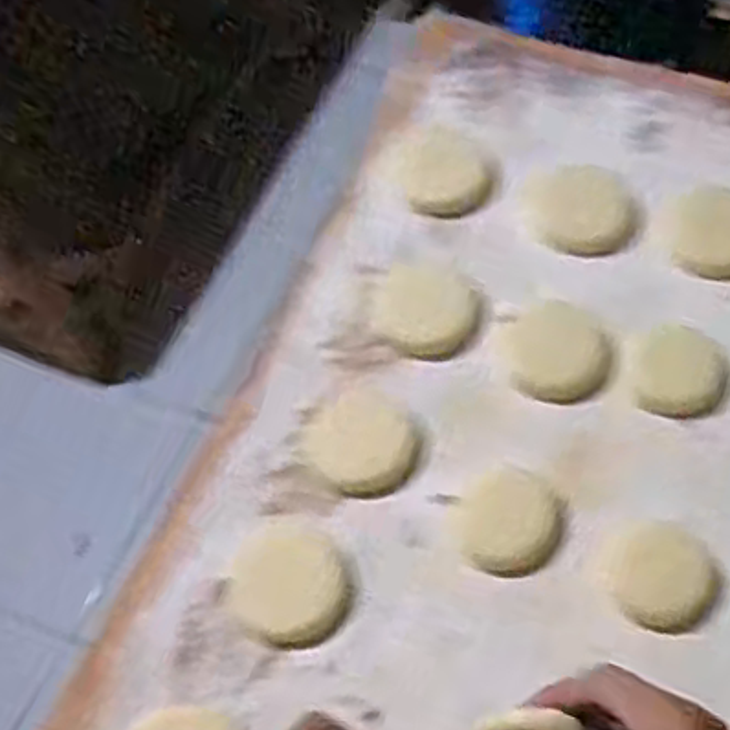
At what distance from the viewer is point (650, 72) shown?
733mm

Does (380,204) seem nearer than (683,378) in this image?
No

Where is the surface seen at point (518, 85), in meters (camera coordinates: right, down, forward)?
(0.108, -0.193, 0.726)

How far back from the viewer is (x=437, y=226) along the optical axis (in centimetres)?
66.1

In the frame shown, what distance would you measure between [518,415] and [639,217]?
164 millimetres

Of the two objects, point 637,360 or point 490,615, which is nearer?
point 490,615

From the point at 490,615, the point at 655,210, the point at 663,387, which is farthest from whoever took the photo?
the point at 655,210

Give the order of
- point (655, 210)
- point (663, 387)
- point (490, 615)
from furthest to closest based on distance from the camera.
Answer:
point (655, 210) → point (663, 387) → point (490, 615)

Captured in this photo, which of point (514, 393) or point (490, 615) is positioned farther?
point (514, 393)

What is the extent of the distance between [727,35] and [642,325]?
3.945ft

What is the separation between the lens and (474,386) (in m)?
0.609

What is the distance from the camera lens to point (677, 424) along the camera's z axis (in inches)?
22.55

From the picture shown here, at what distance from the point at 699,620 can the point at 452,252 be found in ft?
0.898

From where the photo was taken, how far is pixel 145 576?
579mm

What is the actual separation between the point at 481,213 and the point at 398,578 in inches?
9.76

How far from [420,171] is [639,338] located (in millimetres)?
180

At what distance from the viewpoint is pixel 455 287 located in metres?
0.641

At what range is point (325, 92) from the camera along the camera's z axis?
0.714 metres

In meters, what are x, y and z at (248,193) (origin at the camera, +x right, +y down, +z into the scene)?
(-0.066, -0.101, 0.643)

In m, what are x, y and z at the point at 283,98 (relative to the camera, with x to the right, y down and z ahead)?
(-0.049, -0.170, 0.695)

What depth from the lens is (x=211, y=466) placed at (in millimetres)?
601

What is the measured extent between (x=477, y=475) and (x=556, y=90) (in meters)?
0.302

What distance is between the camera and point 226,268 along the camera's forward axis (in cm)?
63.8
